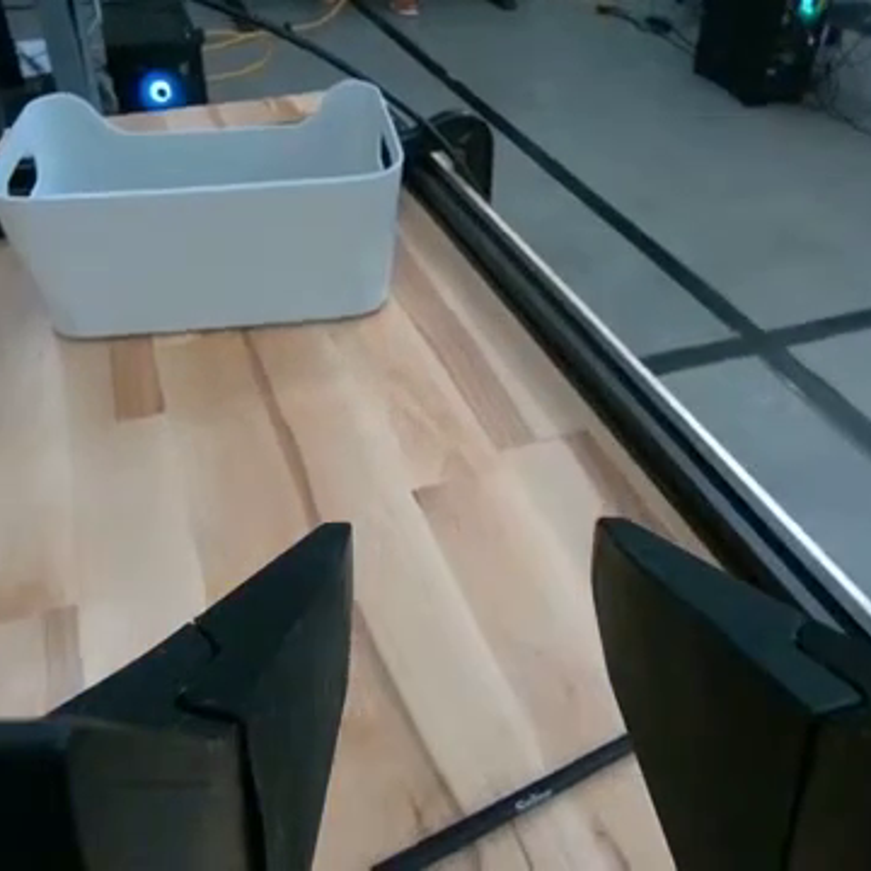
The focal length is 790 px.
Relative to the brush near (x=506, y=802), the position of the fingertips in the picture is higher.
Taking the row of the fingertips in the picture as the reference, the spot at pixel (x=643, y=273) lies above it.
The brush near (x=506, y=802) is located 0.151 m from the end effector's fingertips.
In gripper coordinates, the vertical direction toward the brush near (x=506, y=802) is down.
